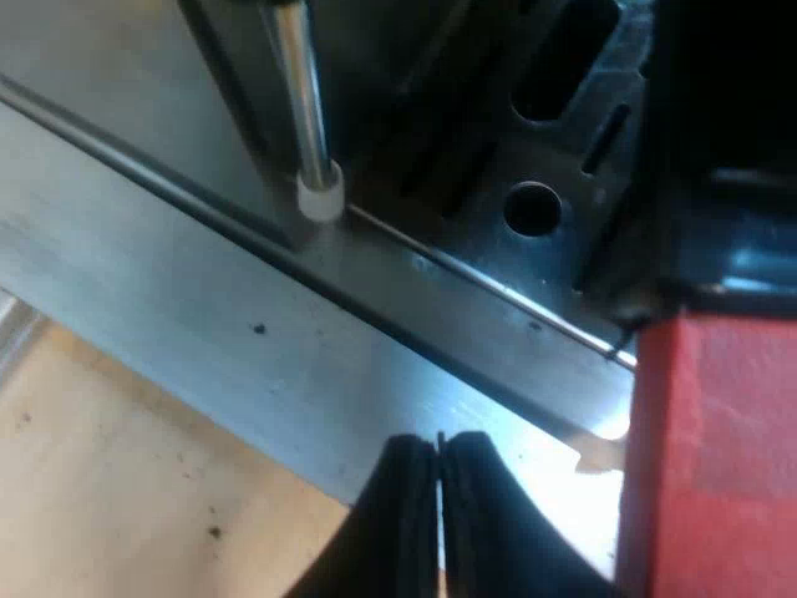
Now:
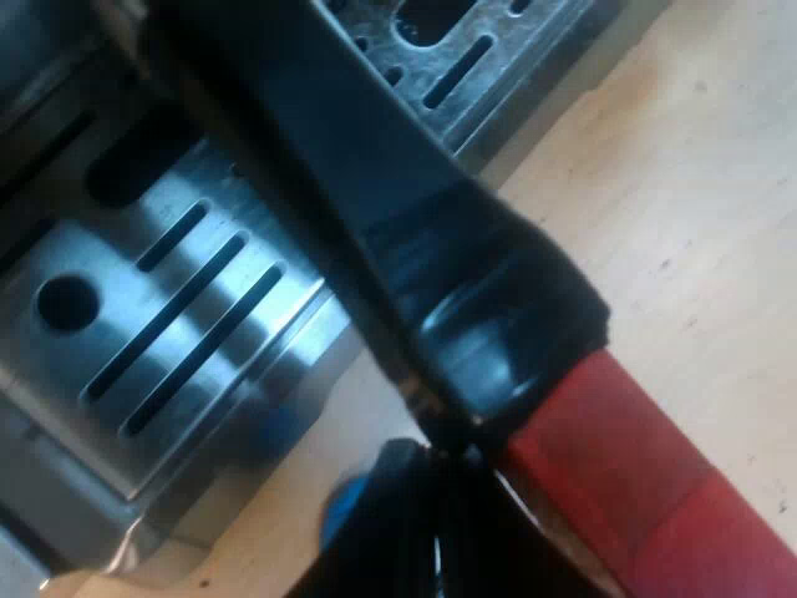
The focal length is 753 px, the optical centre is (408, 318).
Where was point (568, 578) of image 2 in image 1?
on the gripper
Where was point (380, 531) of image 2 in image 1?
on the gripper
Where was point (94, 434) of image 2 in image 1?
[589, 322]
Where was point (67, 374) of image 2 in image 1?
[551, 273]
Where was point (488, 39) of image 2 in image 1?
out of view
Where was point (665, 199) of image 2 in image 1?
out of view
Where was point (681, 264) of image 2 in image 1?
out of view
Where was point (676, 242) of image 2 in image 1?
out of view
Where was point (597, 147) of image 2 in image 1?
out of view
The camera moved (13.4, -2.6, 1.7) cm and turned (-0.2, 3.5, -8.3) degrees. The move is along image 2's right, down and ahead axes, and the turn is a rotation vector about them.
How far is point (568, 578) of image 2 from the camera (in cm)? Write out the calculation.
Match in image 1: it moves with the camera, so can't triangulate
Depth by eye ≈ 7.7 cm
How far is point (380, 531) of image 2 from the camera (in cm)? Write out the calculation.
Match in image 1: it moves with the camera, so can't triangulate
Depth by eye ≈ 8.7 cm
